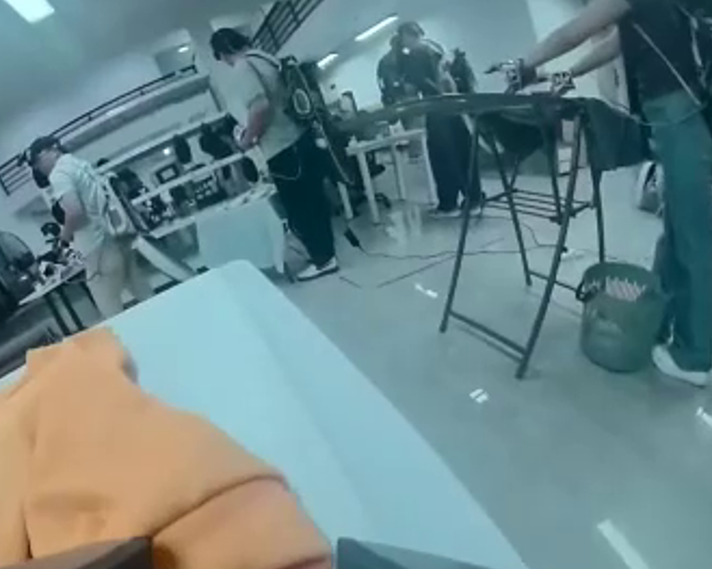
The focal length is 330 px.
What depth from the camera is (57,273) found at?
1.62 meters

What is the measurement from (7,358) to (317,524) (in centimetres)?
444.7

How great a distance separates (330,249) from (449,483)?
2361 millimetres

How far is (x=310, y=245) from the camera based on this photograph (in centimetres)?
239.1

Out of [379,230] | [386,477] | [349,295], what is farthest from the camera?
[379,230]

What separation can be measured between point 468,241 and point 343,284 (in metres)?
0.99

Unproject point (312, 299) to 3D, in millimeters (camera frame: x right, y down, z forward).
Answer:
(-274, 93, 2151)

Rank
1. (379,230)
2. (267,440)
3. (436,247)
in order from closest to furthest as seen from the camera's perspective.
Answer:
1. (267,440)
2. (436,247)
3. (379,230)

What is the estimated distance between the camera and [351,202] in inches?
149.90

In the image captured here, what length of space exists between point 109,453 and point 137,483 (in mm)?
33

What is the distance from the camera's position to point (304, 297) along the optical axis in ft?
7.27

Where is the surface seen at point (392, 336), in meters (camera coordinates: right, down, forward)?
(0.182, 0.245, 1.629)

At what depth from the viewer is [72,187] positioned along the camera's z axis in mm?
1432

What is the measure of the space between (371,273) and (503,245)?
0.93 m

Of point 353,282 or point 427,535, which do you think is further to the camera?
point 353,282

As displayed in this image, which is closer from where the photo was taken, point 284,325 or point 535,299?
point 284,325

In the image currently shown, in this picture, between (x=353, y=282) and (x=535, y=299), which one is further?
(x=353, y=282)

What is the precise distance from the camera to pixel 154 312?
366mm

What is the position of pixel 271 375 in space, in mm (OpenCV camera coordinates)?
(-53, 58, 203)

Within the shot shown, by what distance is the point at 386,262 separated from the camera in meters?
2.45

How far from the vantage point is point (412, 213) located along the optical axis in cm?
344.6

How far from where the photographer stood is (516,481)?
86.2 cm

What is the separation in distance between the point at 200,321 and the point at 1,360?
4.30m
